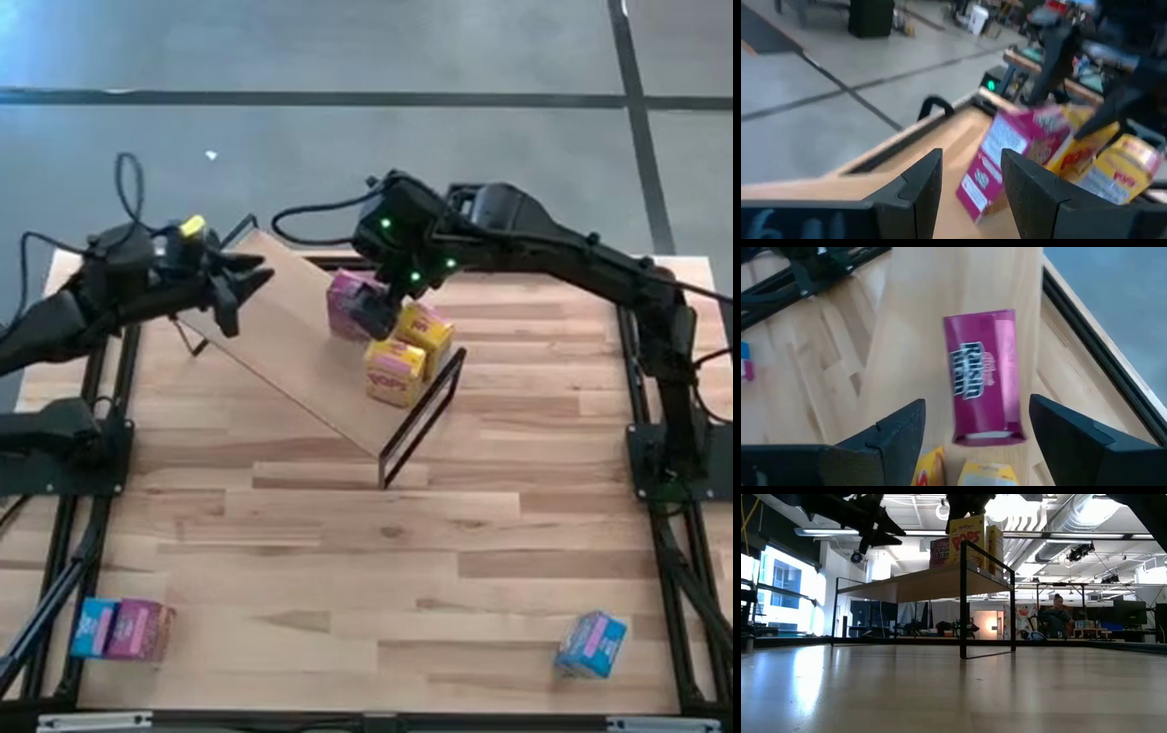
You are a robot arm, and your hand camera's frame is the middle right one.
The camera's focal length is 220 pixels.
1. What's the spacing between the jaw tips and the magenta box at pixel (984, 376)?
0.015 m
